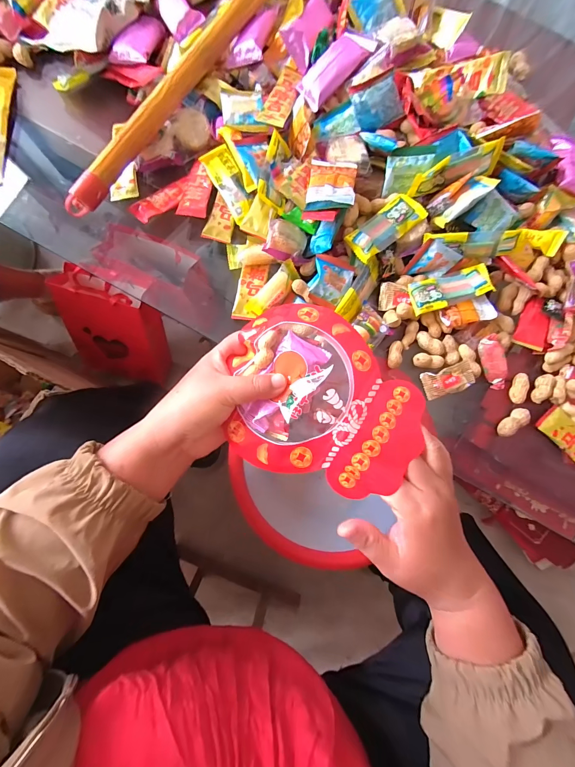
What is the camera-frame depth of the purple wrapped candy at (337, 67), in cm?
35.6
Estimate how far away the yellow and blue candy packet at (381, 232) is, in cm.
34.8
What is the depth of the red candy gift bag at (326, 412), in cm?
28.2
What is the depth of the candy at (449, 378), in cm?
36.1
